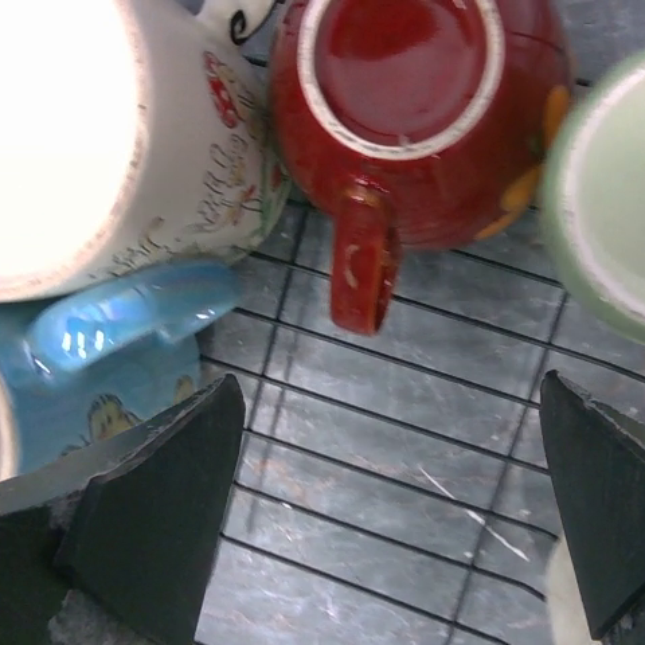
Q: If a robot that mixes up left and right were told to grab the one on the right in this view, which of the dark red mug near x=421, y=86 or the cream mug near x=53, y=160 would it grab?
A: The cream mug
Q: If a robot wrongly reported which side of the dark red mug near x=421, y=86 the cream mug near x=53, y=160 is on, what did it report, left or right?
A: Right
